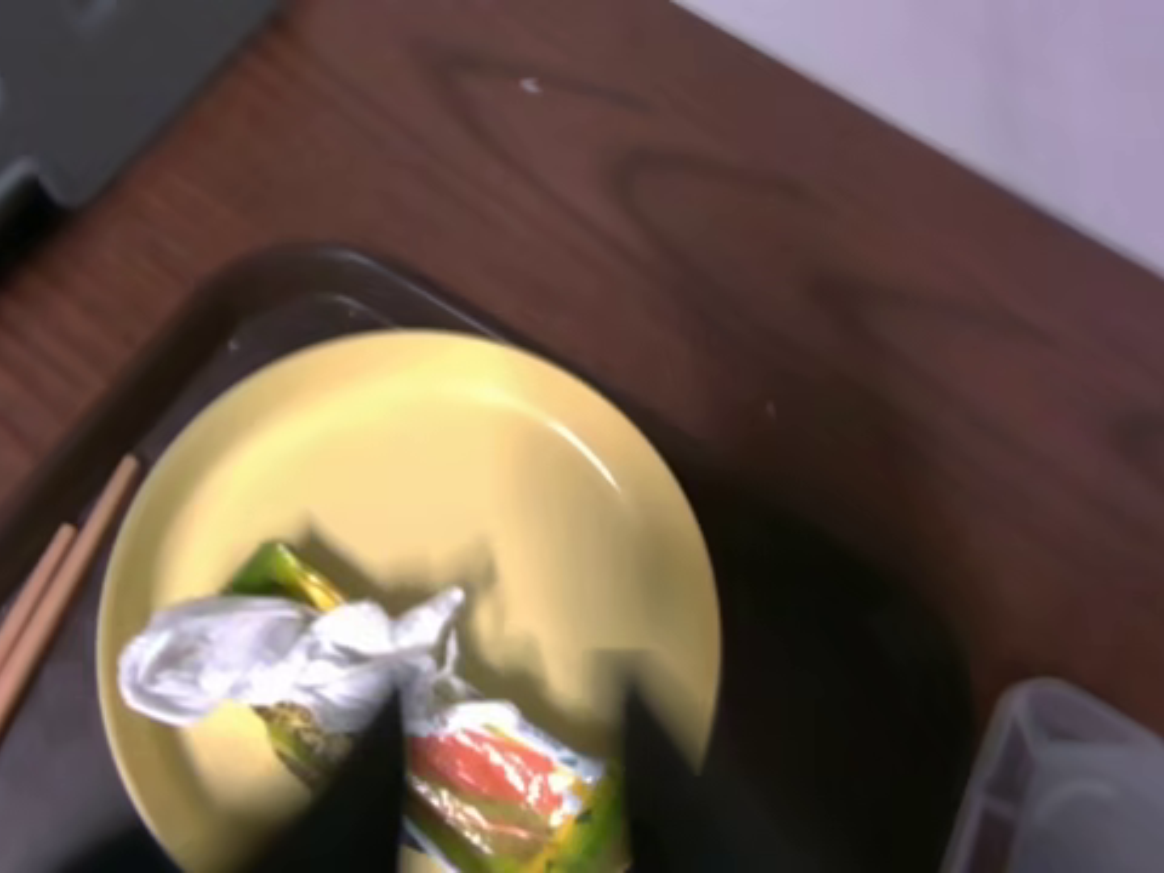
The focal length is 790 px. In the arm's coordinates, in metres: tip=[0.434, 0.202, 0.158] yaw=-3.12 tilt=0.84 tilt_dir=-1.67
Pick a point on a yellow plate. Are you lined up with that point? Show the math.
Yellow plate: pixel (415, 452)
Going straight down, the gripper lands at: (434, 746)
Offset right in the image ~ -0.009 m
Offset up in the image ~ 0.094 m
Image right, in the arm's axes = (cos(yaw), sin(yaw)) = (cos(-3.12), sin(-3.12)) = (-1.000, -0.022)
Image up, in the arm's axes = (-sin(yaw), cos(yaw)) = (0.022, -1.000)
Move = offset right * image right + offset up * image up = -0.009 * (-1.000, -0.022) + 0.094 * (0.022, -1.000) = (0.011, -0.094) m
New position = tip + move = (0.434, 0.202) + (0.011, -0.094) = (0.445, 0.108) m
Length of the move = sqrt(0.011**2 + (-0.094)**2) = 0.095 m
Lined up (within 0.02 m)? 0.095 >= 0.02, so no
